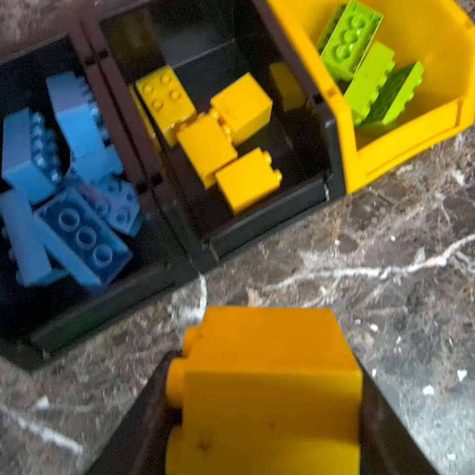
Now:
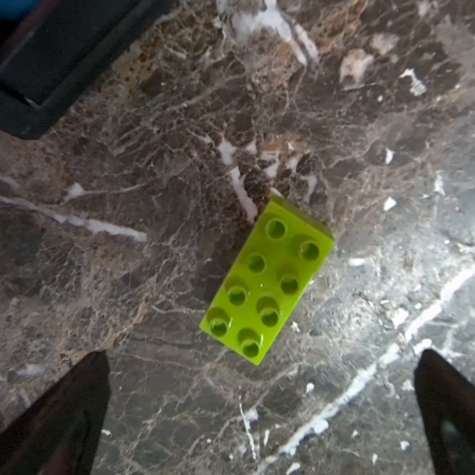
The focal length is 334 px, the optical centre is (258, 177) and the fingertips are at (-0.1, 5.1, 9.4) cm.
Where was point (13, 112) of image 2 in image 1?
[31, 361]
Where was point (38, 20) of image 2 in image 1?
[69, 317]
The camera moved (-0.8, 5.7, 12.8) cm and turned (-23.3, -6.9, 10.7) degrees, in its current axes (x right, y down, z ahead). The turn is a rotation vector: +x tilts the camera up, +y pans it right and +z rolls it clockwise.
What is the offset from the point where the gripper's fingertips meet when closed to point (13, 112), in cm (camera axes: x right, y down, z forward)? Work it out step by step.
In image 1: (31, 361)
Lens distortion: small, but non-square pixels can throw off triangulation
Estimated depth ≈ 12.4 cm
Right of the camera = (x - centre x) * depth / focal length = (13 - 258) * 12.4 / 334 = -9.1 cm
Down from the camera = (y - centre y) * depth / focal length = (112 - 177) * 12.4 / 334 = -2.4 cm
From the fingertips = (right, down, depth) - fingertips = (-9.1, -2.4, 12.4) - (-0.1, 5.1, 9.4) = (-9.0, -7.5, 3.0) cm
Between the fingers? no
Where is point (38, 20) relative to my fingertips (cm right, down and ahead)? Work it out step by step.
In image 1: (69, 317)
Lens distortion: small, but non-square pixels can throw off triangulation
Estimated depth ≈ 11.3 cm
Right of the camera ≈ -7.4 cm
Down from the camera ≈ -5.0 cm
From the fingertips = (right, down, depth) - fingertips = (-7.4, -5.0, 11.3) - (-0.1, 5.1, 9.4) = (-7.3, -10.1, 1.9) cm
Between the fingers? no
